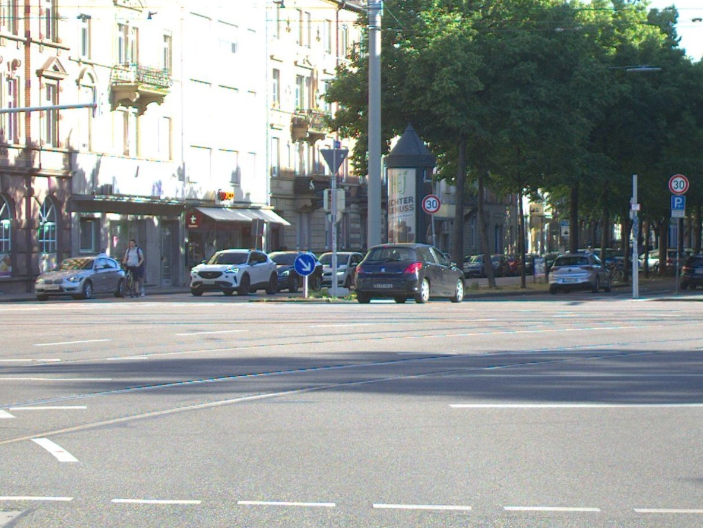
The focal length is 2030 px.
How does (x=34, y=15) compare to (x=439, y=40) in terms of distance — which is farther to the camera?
(x=34, y=15)

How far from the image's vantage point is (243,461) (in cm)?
1288

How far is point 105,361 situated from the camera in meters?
22.5

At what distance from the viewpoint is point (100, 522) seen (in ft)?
33.0

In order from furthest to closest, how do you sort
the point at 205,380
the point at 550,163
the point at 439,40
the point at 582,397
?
the point at 550,163, the point at 439,40, the point at 205,380, the point at 582,397

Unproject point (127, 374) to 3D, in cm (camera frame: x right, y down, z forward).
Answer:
(-224, 109, 2035)

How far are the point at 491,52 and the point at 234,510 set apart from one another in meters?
56.1

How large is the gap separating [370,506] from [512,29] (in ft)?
195

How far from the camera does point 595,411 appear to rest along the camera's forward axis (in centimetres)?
1673

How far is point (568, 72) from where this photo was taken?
69.9 metres

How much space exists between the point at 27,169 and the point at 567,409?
57056 millimetres

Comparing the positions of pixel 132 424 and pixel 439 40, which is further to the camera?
pixel 439 40

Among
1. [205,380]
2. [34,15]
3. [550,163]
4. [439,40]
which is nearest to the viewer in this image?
[205,380]

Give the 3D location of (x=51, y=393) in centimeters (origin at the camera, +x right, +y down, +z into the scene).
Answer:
(-266, 114, 1806)

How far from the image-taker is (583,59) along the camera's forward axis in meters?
68.9

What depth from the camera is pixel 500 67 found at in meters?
69.3

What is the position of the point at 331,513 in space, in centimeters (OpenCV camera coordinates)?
(-11, 129, 1058)

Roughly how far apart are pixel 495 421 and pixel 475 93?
172ft

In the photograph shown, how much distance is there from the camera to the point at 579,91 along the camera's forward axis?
68955mm

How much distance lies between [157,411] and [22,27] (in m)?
57.4

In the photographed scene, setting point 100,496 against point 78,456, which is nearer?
point 100,496

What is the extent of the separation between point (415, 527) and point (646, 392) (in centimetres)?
861

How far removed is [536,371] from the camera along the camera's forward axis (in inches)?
822
